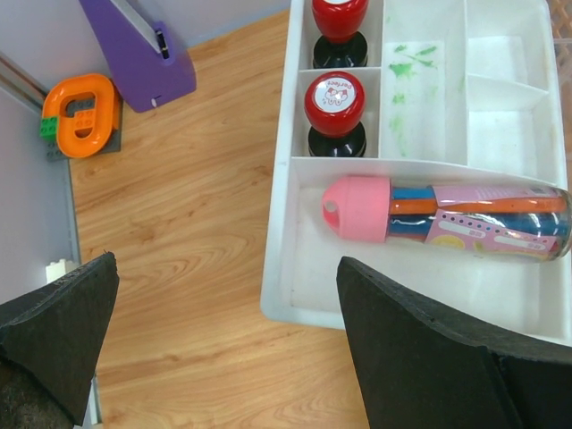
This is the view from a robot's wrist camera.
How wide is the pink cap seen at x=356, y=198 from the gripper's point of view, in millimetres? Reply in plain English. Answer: The breadth of the pink cap seen at x=356, y=198 is about 41 millimetres.
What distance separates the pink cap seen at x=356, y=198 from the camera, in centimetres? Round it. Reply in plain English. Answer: From where the picture was taken, the pink cap seen at x=356, y=198 is about 24 centimetres away.
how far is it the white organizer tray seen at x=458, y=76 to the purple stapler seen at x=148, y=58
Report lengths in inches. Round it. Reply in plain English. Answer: A straight line from the white organizer tray seen at x=458, y=76 to the purple stapler seen at x=148, y=58 would be 15 inches long.
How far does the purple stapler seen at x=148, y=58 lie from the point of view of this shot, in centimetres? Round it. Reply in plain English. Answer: Looking through the camera, the purple stapler seen at x=148, y=58 is about 51 centimetres away.
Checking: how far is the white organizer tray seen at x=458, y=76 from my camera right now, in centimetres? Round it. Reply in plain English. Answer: The z-distance from the camera to the white organizer tray seen at x=458, y=76 is 26 centimetres.
